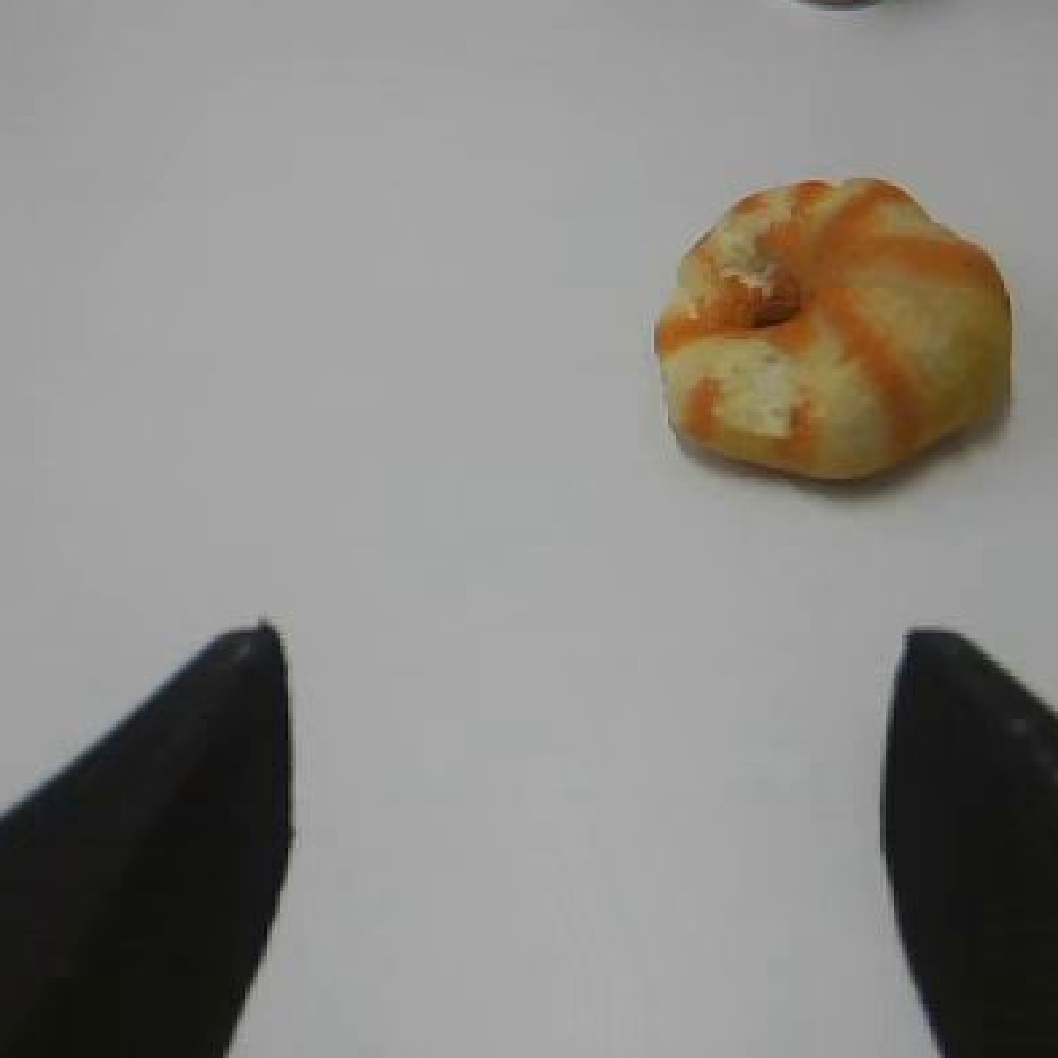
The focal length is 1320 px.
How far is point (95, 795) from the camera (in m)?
0.088
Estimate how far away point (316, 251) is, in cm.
45.4
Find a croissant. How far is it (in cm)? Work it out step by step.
Pixel: (838, 329)
Opposite edges: (655, 340), (1010, 323)
Apparent size = √((1010 − 655)² + (340 − 323)²) = 355 px
Actual size ≈ 9.2 cm
Depth = focal length × actual size / apparent size = 1320 × 9.2 / 355 = 34.2 cm
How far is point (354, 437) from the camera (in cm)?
40.5
